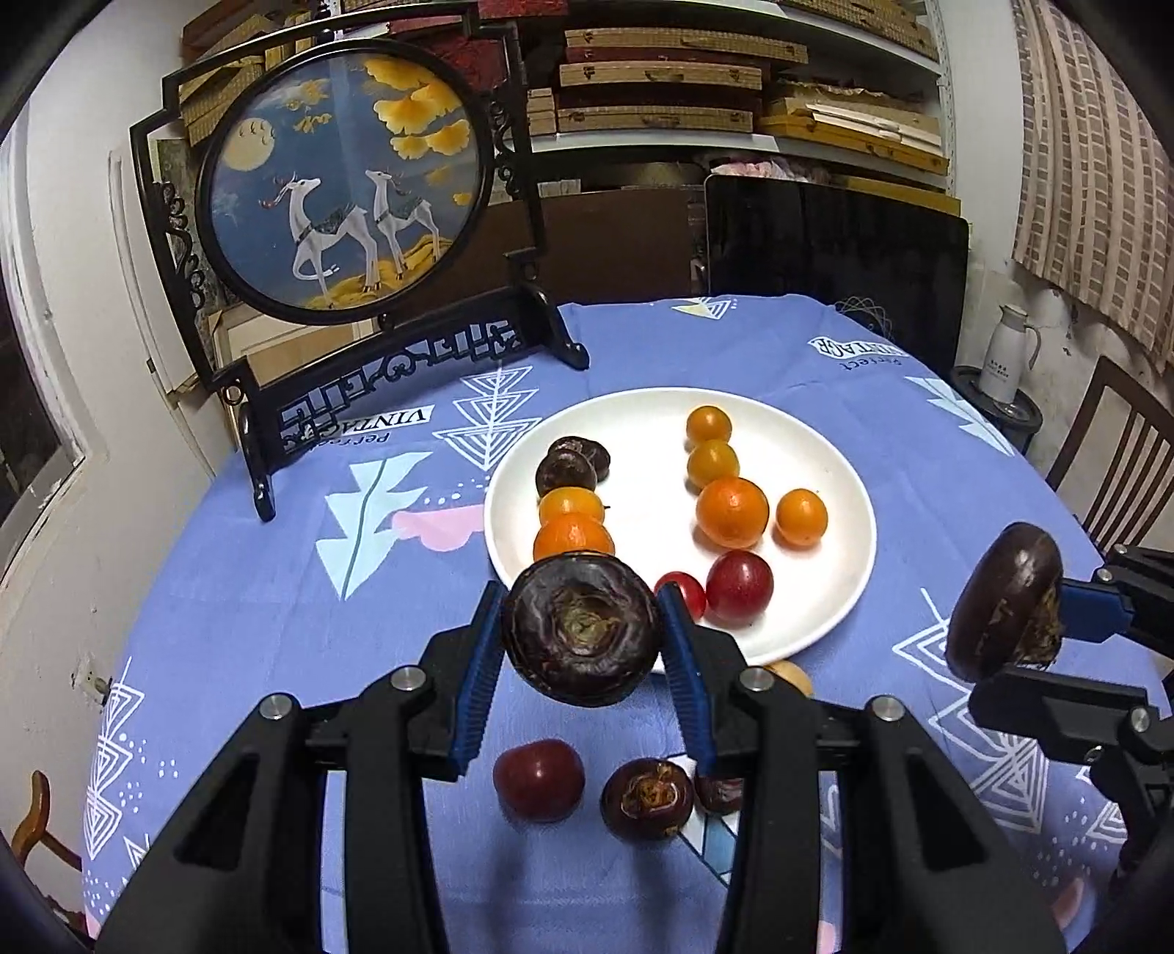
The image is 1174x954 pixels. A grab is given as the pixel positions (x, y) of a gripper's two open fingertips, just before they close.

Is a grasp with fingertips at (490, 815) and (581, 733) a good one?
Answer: Yes

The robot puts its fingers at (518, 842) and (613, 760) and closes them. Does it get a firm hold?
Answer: No

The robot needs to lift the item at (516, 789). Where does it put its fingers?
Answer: [[496, 823], [594, 742]]

